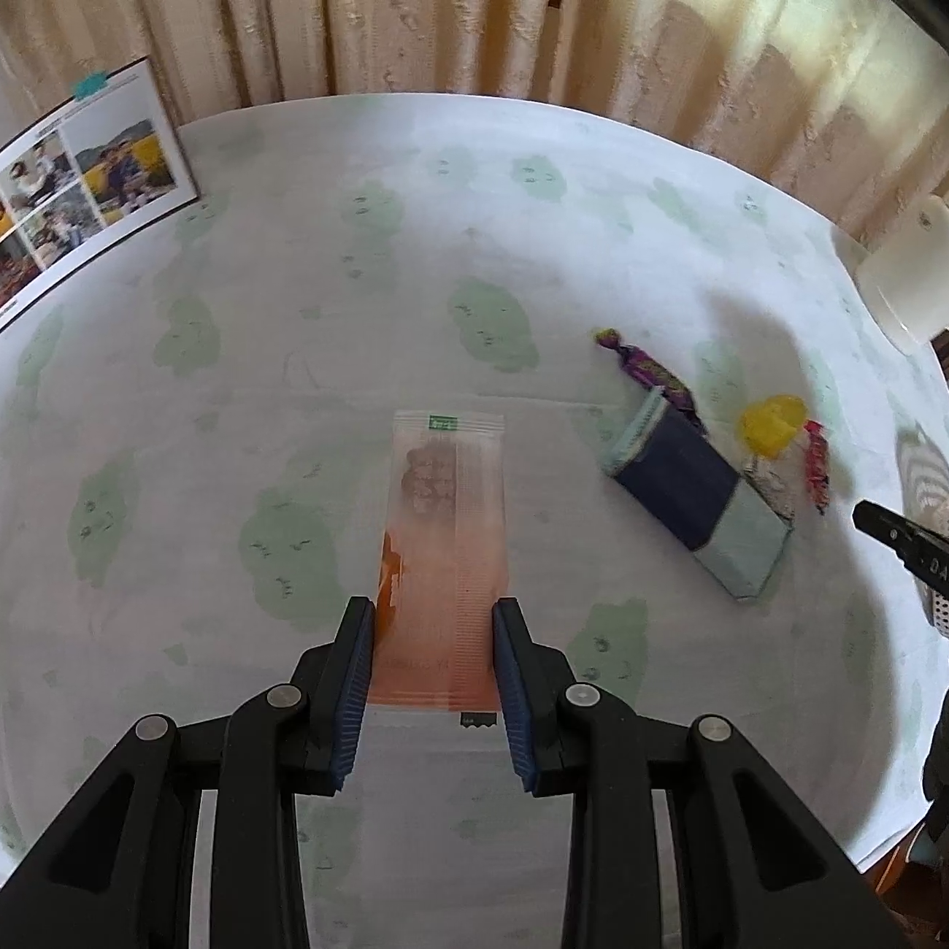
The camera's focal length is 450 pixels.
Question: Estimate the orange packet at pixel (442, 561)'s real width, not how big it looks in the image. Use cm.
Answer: 3.6

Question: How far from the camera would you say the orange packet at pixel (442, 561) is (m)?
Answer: 0.128

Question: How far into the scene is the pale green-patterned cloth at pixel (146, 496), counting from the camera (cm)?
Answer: 20.6

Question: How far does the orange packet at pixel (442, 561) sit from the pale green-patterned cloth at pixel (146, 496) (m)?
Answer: 0.176

